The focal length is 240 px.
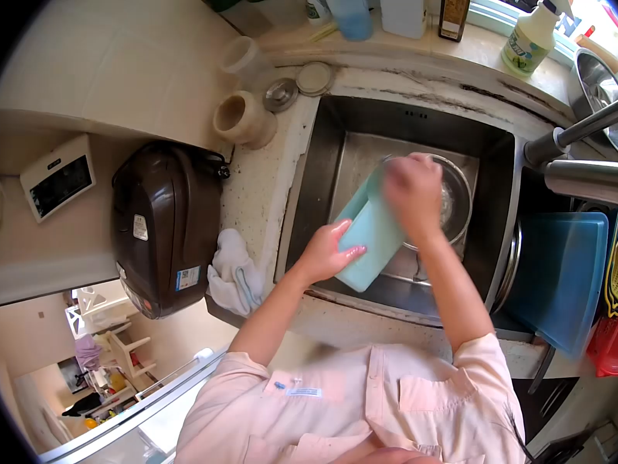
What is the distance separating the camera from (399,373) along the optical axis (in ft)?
0.90

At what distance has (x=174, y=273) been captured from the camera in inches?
14.75

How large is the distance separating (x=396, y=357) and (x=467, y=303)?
0.14m

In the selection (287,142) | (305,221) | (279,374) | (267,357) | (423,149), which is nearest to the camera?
(279,374)

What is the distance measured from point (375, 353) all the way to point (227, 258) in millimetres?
324

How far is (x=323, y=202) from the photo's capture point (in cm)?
60.9

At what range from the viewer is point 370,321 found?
42.3 cm

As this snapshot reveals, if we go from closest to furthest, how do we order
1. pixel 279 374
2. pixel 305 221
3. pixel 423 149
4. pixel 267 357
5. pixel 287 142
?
1. pixel 279 374
2. pixel 267 357
3. pixel 287 142
4. pixel 305 221
5. pixel 423 149

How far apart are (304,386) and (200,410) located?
0.462 ft

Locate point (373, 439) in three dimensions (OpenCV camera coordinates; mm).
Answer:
(63, 220, 171)

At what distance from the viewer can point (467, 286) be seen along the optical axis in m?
0.28

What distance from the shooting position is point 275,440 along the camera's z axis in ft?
0.55

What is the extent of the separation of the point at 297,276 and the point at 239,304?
0.638 feet

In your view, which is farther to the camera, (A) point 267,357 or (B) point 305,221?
(B) point 305,221

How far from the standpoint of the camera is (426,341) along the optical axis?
38.8cm

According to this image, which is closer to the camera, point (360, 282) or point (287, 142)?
point (360, 282)

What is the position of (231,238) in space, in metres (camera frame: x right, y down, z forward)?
(-0.158, 0.014, 0.465)

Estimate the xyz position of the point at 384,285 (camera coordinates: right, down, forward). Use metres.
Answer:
(0.206, 0.148, 0.619)

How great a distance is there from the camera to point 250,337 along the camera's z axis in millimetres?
341

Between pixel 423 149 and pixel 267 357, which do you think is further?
pixel 423 149

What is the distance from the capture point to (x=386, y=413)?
0.20m

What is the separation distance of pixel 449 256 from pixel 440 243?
24mm

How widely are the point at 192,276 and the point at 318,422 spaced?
352 millimetres
